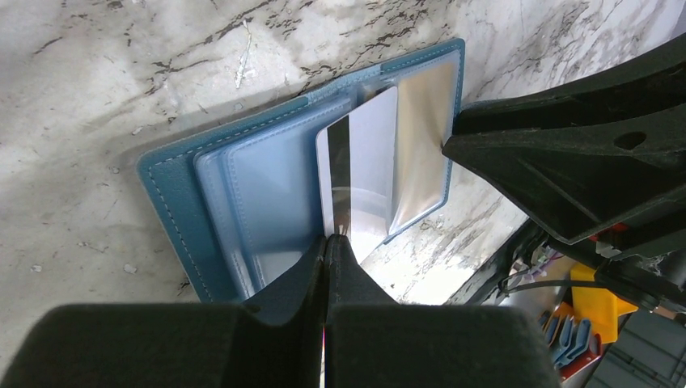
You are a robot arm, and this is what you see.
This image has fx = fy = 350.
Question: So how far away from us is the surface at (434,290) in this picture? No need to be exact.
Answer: About 0.29 m.

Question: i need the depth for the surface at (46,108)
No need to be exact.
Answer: About 0.08 m.

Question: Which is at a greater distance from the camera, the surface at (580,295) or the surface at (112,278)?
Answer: The surface at (580,295).

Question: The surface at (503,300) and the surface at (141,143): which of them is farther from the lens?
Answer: The surface at (503,300).

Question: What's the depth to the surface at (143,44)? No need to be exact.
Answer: About 0.09 m.

